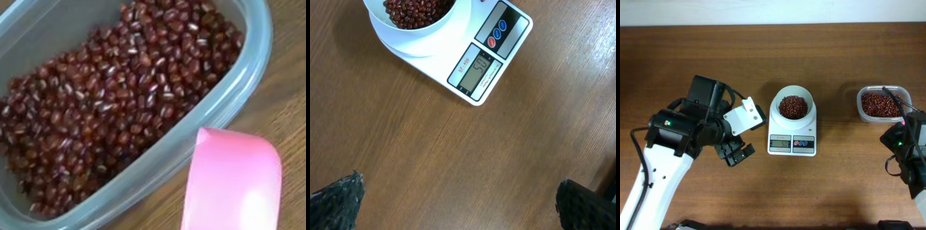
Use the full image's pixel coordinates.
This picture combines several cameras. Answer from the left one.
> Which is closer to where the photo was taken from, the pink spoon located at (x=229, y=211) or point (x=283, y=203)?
pink spoon located at (x=229, y=211)
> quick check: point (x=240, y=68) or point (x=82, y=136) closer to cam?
point (x=240, y=68)
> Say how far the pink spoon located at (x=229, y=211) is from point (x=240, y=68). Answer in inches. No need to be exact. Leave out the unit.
3
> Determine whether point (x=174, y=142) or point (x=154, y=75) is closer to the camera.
point (x=174, y=142)
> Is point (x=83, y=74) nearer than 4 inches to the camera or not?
No
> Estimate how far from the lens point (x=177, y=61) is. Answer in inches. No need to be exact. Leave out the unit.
9
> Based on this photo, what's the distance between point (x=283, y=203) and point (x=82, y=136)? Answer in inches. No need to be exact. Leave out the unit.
4
